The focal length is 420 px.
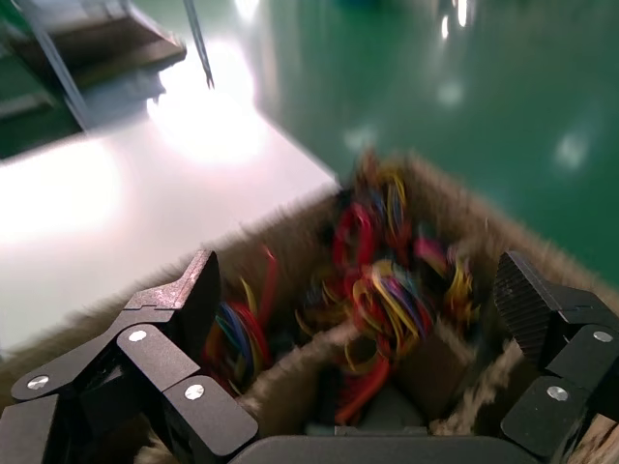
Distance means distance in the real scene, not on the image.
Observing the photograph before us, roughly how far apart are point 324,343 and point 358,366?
0.036 m

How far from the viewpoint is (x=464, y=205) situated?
1.140 feet

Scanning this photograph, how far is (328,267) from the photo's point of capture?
38.4 centimetres

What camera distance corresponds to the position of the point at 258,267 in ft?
1.131

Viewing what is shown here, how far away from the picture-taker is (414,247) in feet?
1.107

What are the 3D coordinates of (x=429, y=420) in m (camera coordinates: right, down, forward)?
(0.103, 0.160, 0.351)

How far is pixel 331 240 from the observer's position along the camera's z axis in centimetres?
37.7

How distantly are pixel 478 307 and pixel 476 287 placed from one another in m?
0.019

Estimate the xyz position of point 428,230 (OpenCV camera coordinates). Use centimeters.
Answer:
(11.0, -0.1, 38.3)

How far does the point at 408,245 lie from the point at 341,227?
0.186 ft

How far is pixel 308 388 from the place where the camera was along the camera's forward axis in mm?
307

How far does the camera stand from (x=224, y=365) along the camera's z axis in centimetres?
31.5

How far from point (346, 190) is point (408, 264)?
0.259 ft

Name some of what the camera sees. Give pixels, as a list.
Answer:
- wires (386, 285)

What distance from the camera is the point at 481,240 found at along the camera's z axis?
34.1 centimetres
